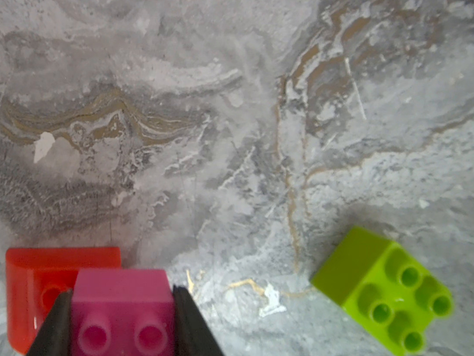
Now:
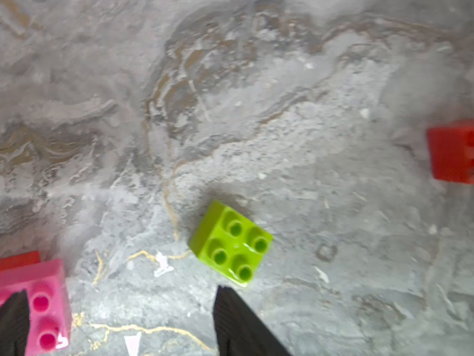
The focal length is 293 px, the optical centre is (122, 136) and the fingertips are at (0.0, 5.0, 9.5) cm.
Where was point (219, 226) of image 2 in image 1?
[379, 268]
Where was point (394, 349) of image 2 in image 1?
out of view
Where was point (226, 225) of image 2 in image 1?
[394, 269]
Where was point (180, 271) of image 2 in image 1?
[295, 314]
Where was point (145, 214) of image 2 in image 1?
[259, 231]
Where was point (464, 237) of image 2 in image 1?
out of view
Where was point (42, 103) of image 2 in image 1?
[143, 60]
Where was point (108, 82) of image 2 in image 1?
[236, 45]
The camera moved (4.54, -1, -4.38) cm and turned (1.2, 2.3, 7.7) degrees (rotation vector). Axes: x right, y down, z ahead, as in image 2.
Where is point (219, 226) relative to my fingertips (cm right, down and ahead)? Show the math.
In image 1: (379, 268)
Lens distortion: small
Corrected for the turn = (379, 268) rotated by (-1.2, -2.3, -7.7) degrees = (376, 237)
Shift in x = 376 − 219 = 157 px
Pixels from centre = 376 − 122 = 254 px
Depth = (focal length × move right − pixels from centre × move ahead) ÷ shift = (293 × 4.54 − 254 × (-4.38)) ÷ 157 = (1330.22 − (-1112.52)) ÷ 157 = 2442.74 ÷ 157 = 15.6 cm
Right of the camera ≈ 5.2 cm
Down from the camera ≈ 4.5 cm
Offset = (right, down, depth) − fingertips = (5.2, 4.5, 15.6) − (0.0, 5.0, 9.5) = (5.2, -0.5, 6.1) cm
Would closing now pinch that exact spot? no
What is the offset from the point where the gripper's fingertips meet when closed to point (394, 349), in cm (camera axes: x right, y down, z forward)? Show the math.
In image 1: out of view, so can't triangulate
Depth by eye ≈ 18.6 cm
Right of the camera ≈ 17.5 cm
Down from the camera ≈ 12.7 cm
Offset = (right, down, depth) − fingertips = (17.5, 12.7, 18.6) − (0.0, 5.0, 9.5) = (17.5, 7.7, 9.1) cm
Would closing now pinch that exact spot? no
